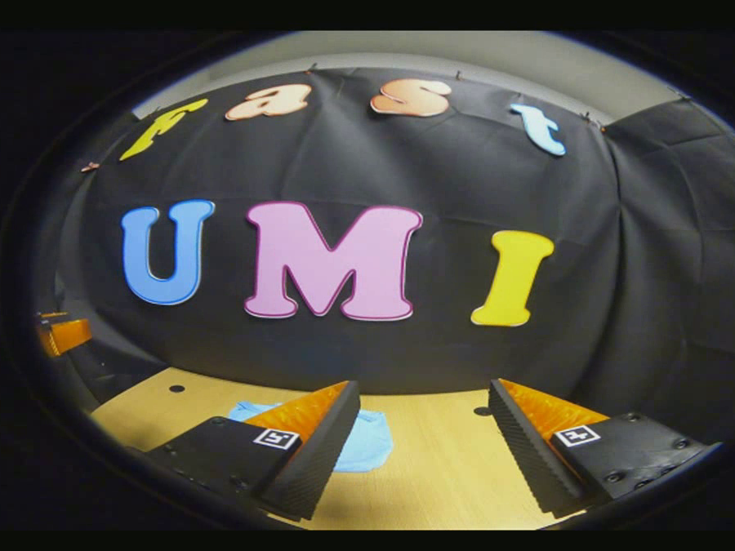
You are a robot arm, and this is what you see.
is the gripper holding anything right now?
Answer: no, its jaws are open with nothing between them.
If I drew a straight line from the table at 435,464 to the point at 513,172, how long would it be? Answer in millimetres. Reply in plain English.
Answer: Between the table at 435,464 and the point at 513,172, the distance is 729 mm.
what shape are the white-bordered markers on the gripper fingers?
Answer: square
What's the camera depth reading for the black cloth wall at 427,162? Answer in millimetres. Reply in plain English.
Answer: The camera's distance to the black cloth wall at 427,162 comes out to 441 mm.
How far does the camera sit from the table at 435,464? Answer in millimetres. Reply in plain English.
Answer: The table at 435,464 lies at roughly 322 mm from the camera.
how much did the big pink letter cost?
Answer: can't tell from the photo
